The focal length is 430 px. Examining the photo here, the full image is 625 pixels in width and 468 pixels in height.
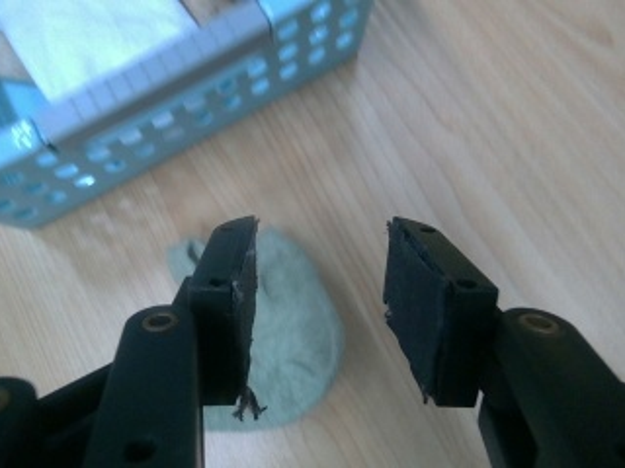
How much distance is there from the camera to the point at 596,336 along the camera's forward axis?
198 mm

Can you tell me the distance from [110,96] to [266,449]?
0.15 metres

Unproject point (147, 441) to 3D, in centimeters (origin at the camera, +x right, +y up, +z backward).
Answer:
(-1.9, -2.4, -4.7)

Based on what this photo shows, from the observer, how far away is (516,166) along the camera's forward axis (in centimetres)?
21.2

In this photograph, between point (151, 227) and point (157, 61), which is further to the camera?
point (151, 227)

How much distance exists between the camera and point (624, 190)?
0.21 meters

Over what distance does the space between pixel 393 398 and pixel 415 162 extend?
11.0cm

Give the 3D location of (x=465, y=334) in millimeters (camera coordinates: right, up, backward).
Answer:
(27, -18, -77)

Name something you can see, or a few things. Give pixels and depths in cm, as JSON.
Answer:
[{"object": "green sock", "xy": [297, 324], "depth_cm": 18.0}, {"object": "bench", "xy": [553, 147], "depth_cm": 21.4}, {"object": "blue basket", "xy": [110, 117], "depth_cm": 12.9}]

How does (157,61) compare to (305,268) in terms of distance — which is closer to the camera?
(157,61)

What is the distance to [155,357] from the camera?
0.198 feet

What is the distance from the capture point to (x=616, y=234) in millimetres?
207

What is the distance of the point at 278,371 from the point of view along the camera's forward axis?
179 mm

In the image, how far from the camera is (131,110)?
0.13m

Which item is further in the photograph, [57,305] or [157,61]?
[57,305]

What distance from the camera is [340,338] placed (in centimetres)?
18.4

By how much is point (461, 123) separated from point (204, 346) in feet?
0.60

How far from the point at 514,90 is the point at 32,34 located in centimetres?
23.6
